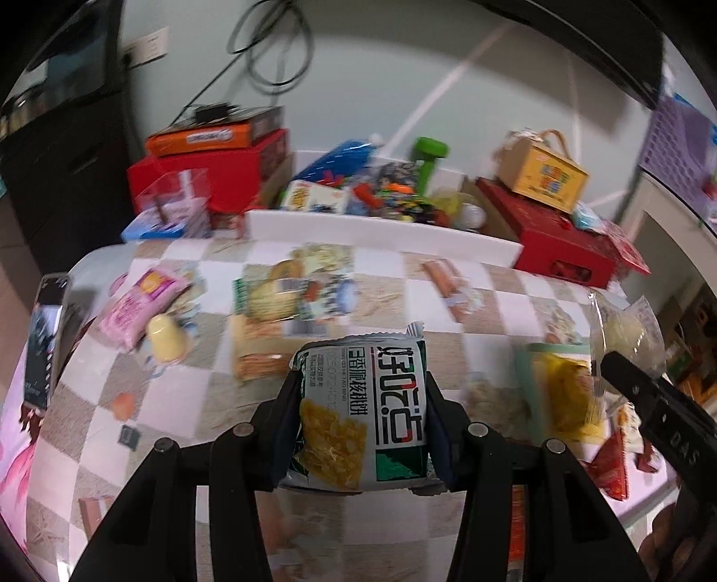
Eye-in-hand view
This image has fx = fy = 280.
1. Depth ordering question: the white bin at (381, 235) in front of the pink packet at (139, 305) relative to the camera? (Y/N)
N
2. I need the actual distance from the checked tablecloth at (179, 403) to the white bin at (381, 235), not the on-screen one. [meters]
0.304 m
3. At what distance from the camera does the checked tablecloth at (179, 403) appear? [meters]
0.190 m
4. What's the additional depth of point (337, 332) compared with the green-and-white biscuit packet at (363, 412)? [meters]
0.157 m
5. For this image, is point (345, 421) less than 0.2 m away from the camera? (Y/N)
Y
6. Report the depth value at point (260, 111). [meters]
0.402 m
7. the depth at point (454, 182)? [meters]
0.580 m
